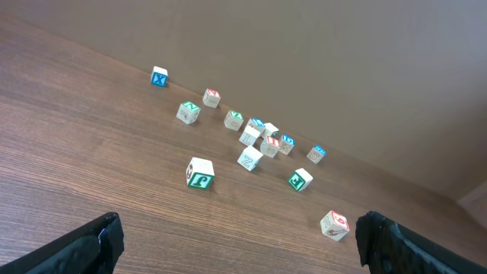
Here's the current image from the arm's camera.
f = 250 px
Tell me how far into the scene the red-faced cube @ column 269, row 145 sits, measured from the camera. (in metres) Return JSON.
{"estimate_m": 0.506}
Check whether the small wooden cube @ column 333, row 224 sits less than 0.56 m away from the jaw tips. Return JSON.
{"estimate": true}
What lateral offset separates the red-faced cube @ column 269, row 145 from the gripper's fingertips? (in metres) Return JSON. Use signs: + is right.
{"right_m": 0.050}
